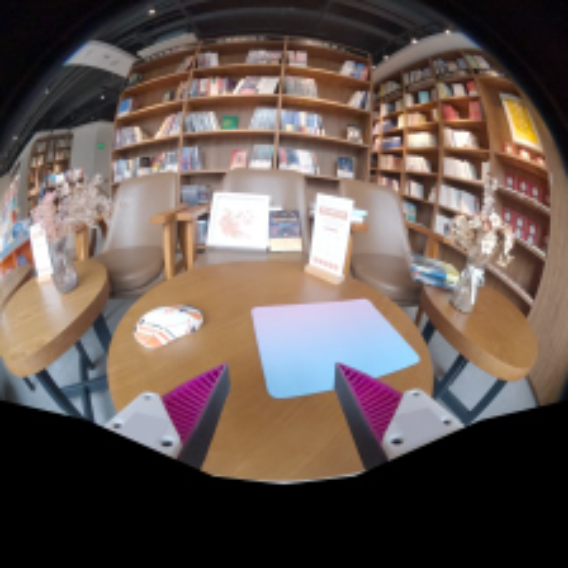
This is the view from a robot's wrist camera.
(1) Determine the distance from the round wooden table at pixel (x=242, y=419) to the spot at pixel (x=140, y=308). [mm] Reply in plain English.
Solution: The 3D distance between the round wooden table at pixel (x=242, y=419) and the spot at pixel (x=140, y=308) comes to 315 millimeters.
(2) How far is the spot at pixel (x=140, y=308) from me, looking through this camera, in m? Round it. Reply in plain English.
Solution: From the lens, the spot at pixel (x=140, y=308) is about 0.39 meters away.
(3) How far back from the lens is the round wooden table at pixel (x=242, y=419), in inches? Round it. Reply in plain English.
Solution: The round wooden table at pixel (x=242, y=419) is at a depth of 9 inches.
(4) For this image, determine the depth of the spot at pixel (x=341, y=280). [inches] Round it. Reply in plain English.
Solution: Measured from the camera, the spot at pixel (x=341, y=280) is 22 inches away.
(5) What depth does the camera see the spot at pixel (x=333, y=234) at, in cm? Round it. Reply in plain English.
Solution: The spot at pixel (x=333, y=234) has a depth from the camera of 53 centimeters.
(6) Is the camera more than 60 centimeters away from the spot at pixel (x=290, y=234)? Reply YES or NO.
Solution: YES
